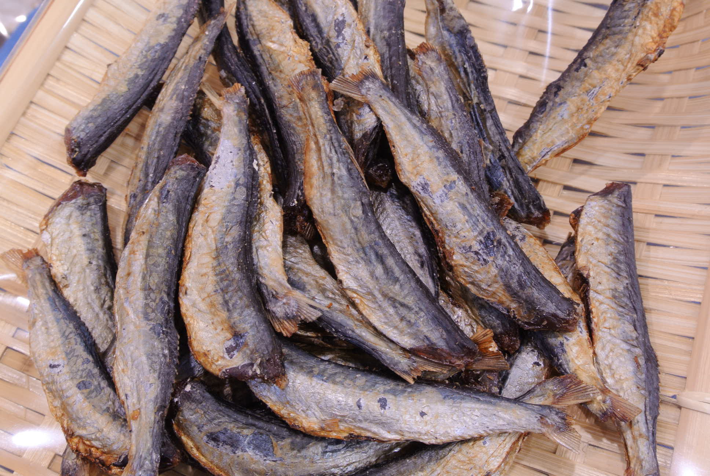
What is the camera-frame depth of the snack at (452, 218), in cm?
40.2
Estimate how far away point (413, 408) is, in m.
0.361
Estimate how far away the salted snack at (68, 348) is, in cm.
33.9
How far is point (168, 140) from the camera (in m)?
0.419
